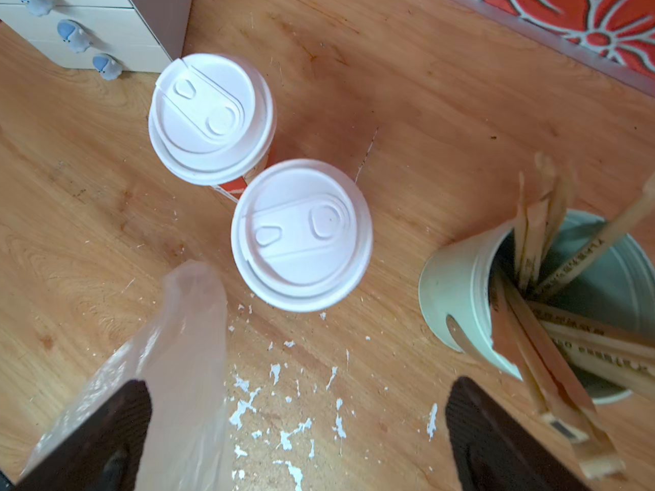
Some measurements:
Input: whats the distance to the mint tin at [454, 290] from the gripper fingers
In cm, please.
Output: 20 cm.
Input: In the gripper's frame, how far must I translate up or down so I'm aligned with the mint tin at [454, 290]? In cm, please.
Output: 8 cm down.
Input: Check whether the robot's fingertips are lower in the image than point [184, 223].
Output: Yes.
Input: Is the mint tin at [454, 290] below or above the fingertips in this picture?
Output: Above.
